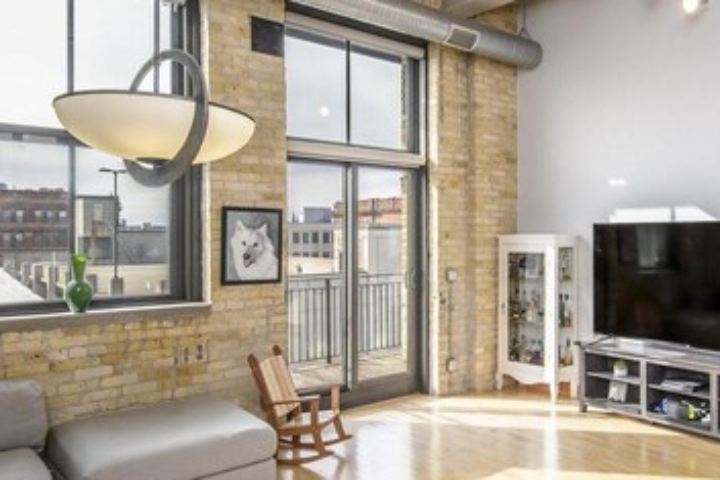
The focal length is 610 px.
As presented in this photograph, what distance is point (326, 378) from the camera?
5468 millimetres

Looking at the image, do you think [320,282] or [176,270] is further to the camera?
[320,282]

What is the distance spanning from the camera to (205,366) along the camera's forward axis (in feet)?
14.6

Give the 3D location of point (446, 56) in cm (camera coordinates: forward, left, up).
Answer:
(575, -84, 174)

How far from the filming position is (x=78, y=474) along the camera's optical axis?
10.2 feet

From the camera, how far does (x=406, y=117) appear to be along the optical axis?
584 centimetres

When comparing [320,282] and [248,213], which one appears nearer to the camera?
[248,213]

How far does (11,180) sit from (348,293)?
2.59 meters

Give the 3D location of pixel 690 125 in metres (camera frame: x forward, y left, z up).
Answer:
(4.63, -2.66, 0.92)

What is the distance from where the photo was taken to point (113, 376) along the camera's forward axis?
4108 millimetres

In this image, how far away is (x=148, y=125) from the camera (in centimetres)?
183

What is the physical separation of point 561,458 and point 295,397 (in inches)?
73.8

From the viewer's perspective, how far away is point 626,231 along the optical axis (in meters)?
4.74

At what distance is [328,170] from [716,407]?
357cm

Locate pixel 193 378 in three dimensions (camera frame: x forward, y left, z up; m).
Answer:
(4.39, 1.12, -0.96)

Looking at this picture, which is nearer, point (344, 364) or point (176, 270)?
point (176, 270)

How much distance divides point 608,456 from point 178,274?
128 inches

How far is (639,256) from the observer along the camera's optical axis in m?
4.65

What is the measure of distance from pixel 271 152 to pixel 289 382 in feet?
5.61

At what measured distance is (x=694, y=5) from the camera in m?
4.18

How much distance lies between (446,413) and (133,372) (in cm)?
248

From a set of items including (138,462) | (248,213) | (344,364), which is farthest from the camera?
(344,364)

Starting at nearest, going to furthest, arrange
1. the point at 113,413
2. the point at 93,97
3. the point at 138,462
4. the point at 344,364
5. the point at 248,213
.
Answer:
the point at 93,97 → the point at 138,462 → the point at 113,413 → the point at 248,213 → the point at 344,364
